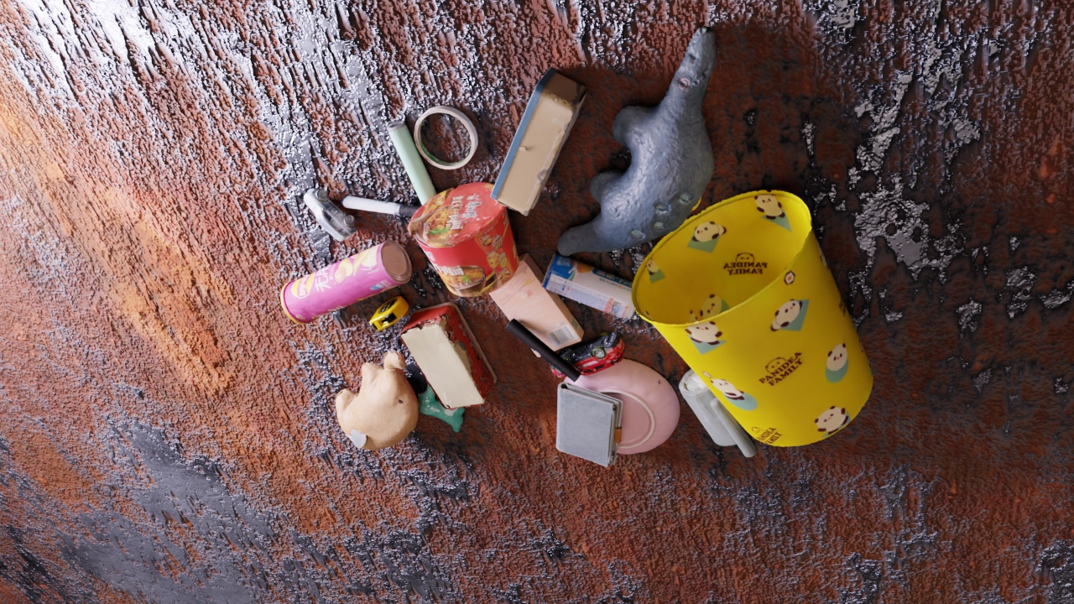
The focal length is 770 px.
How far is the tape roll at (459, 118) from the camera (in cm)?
103.0
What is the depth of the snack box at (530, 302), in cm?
114.5
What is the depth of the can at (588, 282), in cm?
108.3
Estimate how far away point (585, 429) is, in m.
1.17
